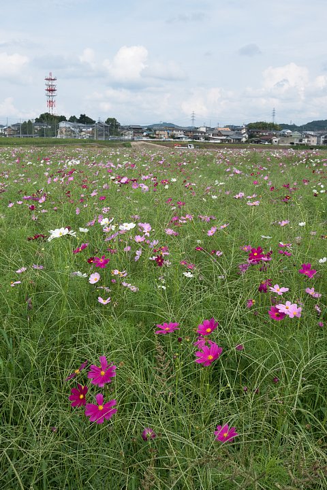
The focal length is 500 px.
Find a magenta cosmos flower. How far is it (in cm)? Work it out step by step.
Location: (100, 410)
Edges: (86, 415), (116, 403)
Size in pixels = √((116 − 86)² + (415 − 403)²) = 32 px
Physical size ≈ 7.5 cm
Depth = focal length × physical size ÷ size in pixels = 500 × 7.5 ÷ 32 = 117.2 cm
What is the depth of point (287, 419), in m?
1.188
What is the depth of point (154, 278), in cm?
127.8
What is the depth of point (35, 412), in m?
1.193
